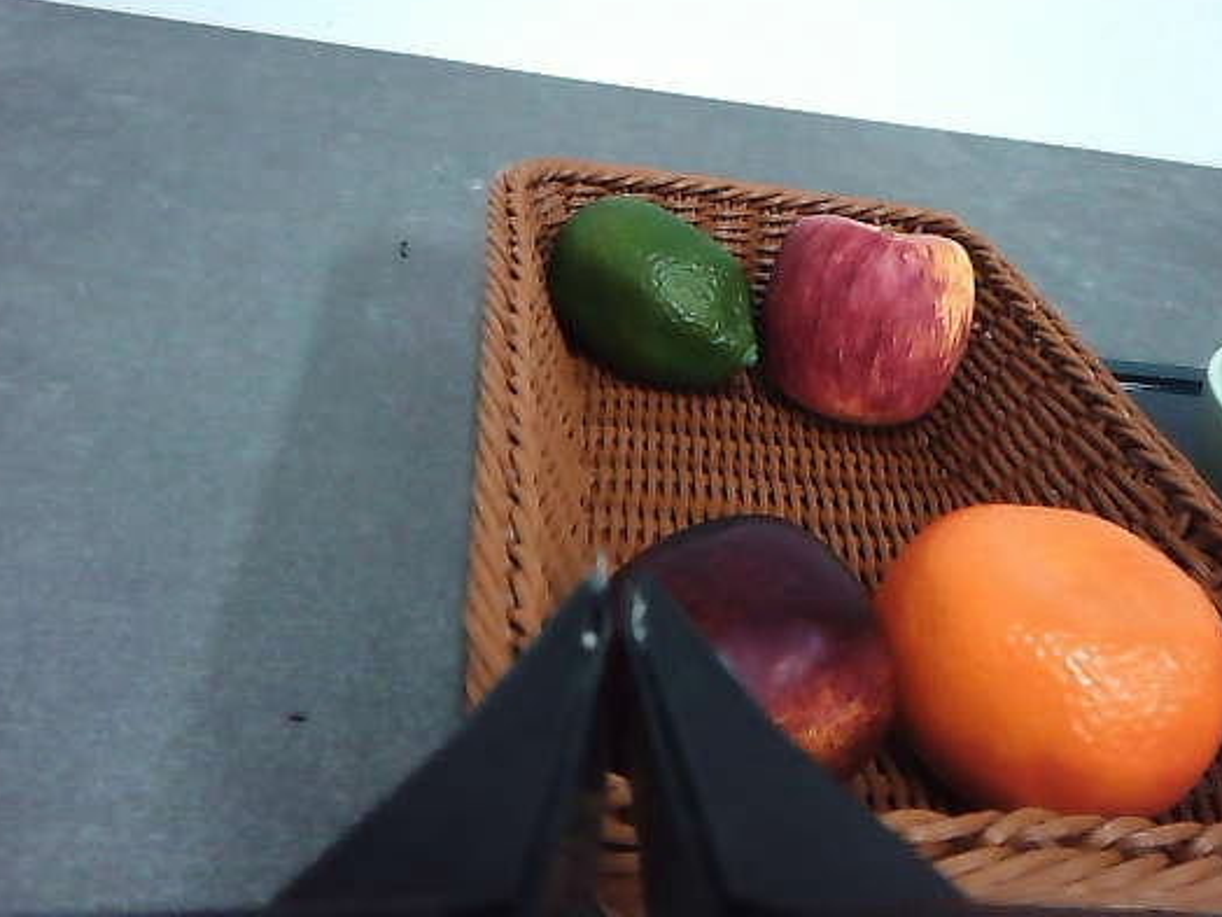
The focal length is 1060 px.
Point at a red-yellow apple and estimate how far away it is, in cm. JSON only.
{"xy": [866, 316], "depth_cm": 34.1}
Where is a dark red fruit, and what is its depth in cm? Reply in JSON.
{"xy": [787, 633], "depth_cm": 20.6}
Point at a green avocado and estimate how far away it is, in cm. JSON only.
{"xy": [654, 288], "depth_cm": 35.3}
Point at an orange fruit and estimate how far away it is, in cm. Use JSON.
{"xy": [1057, 659], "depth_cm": 21.6}
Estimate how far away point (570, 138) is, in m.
0.622
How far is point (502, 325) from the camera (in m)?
0.293
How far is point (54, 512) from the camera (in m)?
0.292
